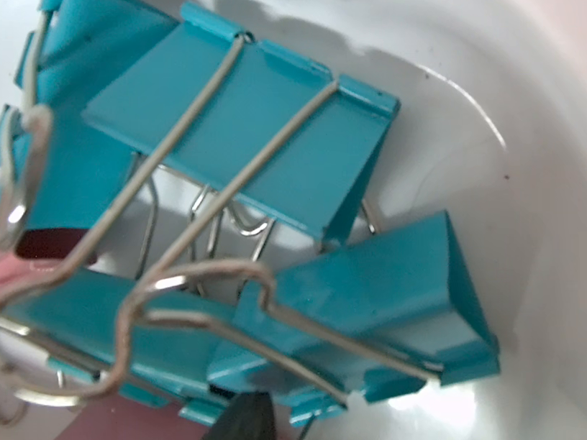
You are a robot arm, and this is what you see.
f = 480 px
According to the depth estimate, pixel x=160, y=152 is 104 mm from the camera.
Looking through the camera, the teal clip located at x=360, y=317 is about 96 mm away.
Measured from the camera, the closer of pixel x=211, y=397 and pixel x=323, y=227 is pixel x=323, y=227.
